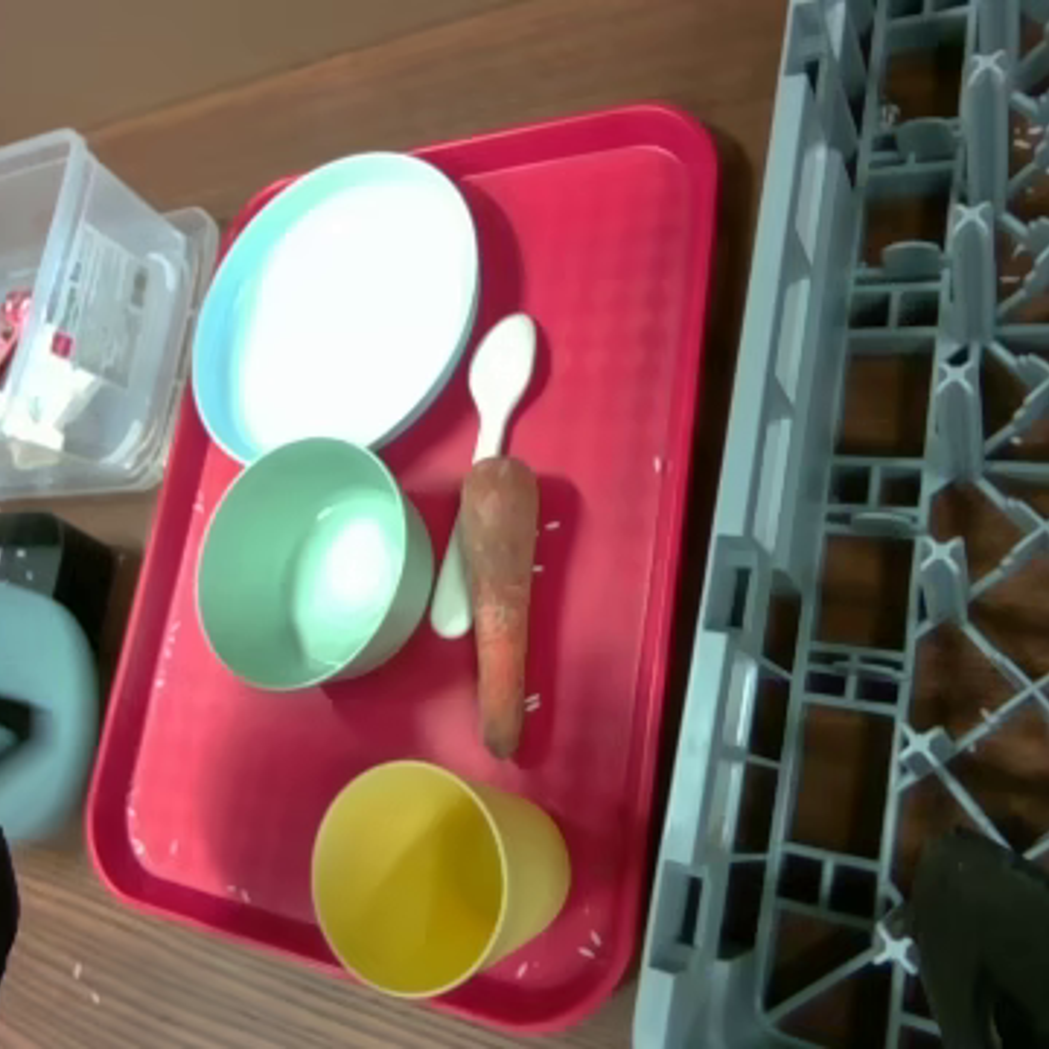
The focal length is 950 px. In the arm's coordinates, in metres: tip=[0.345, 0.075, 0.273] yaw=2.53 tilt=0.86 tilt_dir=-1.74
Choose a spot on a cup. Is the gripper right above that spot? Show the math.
Cup: pixel (444, 858)
Going straight down, the gripper lands at: (823, 853)
Gap right in the image: about -0.142 m
Gap up in the image: about -0.002 m
Image right, in the arm's axes = (cos(yaw), sin(yaw)) = (cos(2.53), sin(2.53)) = (-0.819, 0.574)
Image up, in the arm's axes = (-sin(yaw), cos(yaw)) = (-0.574, -0.819)
Move = gap right * image right + gap up * image up = -0.142 * (-0.819, 0.574) + (-0.002) * (-0.574, -0.819) = (0.117, -0.080) m
New position = tip + move = (0.345, 0.075) + (0.117, -0.080) = (0.462, -0.005) m
Distance to move = sqrt(0.117^2 + (-0.080)^2) = 0.142 m
Lined up (within 0.02 m)? 0.142 >= 0.02, so no
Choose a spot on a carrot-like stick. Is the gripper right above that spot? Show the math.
Carrot-like stick: pixel (502, 482)
Going straight down, the gripper lands at: (823, 853)
Gap right in the image: about -0.111 m
Gap up in the image: about 0.149 m
Image right, in the arm's axes = (cos(yaw), sin(yaw)) = (cos(2.53), sin(2.53)) = (-0.819, 0.574)
Image up, in the arm's axes = (-sin(yaw), cos(yaw)) = (-0.574, -0.819)
Move = gap right * image right + gap up * image up = -0.111 * (-0.819, 0.574) + 0.149 * (-0.574, -0.819) = (0.005, -0.186) m
New position = tip + move = (0.345, 0.075) + (0.005, -0.186) = (0.350, -0.111) m
Distance to move = sqrt(0.005^2 + (-0.186)^2) = 0.186 m
Lined up (within 0.02 m)? 0.186 >= 0.02, so no
